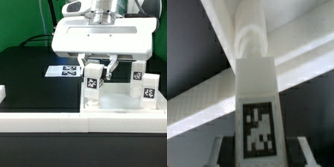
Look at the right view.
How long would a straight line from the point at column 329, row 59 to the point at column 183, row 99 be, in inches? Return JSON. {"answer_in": 8.4}
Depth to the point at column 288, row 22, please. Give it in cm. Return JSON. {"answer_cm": 14.2}
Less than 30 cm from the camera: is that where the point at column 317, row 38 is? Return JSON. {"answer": true}
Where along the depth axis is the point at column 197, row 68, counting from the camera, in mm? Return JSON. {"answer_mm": 175}
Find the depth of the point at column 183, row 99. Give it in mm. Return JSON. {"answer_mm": 195}
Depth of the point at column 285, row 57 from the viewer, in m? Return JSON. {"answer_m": 0.138}
